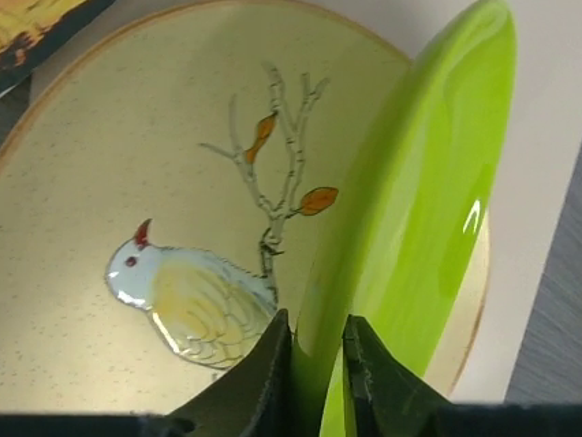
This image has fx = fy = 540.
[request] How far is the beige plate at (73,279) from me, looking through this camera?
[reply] Around 15.6 cm.
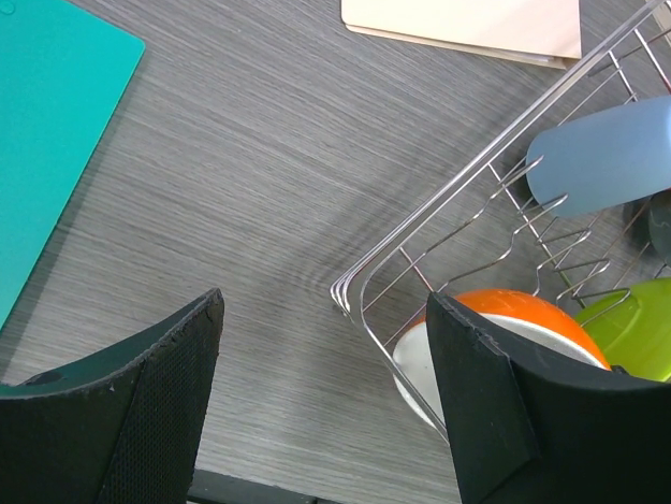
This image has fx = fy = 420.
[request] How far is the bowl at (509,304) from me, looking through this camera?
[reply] Around 20.3 cm.
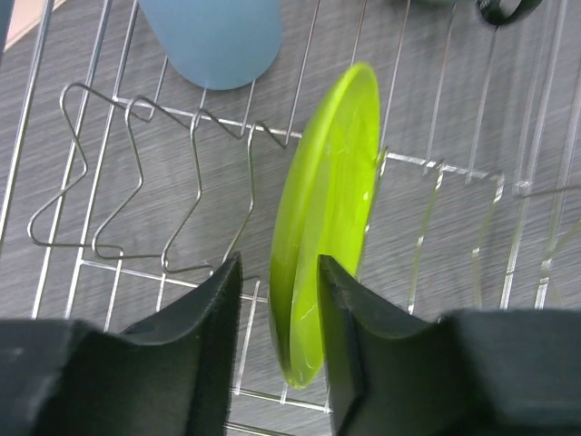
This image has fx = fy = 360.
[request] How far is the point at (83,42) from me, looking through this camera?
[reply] Around 25.5 cm.
